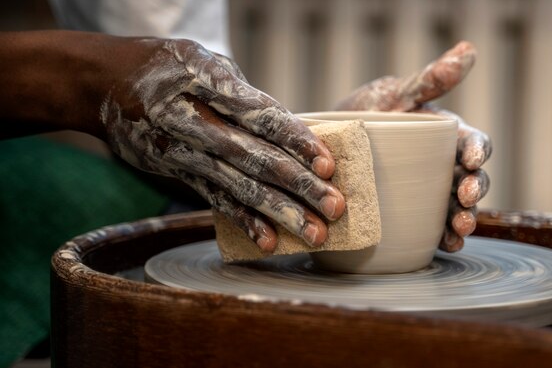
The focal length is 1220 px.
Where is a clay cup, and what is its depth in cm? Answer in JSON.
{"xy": [400, 188], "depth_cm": 81.5}
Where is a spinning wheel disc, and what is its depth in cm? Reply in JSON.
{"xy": [417, 293], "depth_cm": 76.5}
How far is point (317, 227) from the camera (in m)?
0.769
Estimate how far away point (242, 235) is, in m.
0.816
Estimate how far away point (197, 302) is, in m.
0.664
